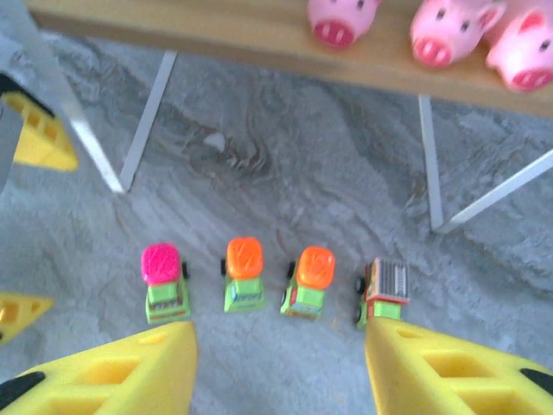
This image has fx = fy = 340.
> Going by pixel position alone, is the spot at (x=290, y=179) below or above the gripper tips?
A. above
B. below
A. above
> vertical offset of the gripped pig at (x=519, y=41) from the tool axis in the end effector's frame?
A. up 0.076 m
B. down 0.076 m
A. up 0.076 m
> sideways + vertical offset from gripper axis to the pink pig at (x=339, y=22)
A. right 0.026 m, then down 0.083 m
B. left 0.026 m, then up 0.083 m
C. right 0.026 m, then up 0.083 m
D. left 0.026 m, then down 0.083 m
C. right 0.026 m, then up 0.083 m
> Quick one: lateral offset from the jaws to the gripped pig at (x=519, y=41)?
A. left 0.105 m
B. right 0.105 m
B. right 0.105 m
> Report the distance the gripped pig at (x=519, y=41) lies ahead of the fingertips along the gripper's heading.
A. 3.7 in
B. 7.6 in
A. 3.7 in
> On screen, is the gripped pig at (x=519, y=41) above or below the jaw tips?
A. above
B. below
A. above
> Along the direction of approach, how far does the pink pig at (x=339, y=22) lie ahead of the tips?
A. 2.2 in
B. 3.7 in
B. 3.7 in
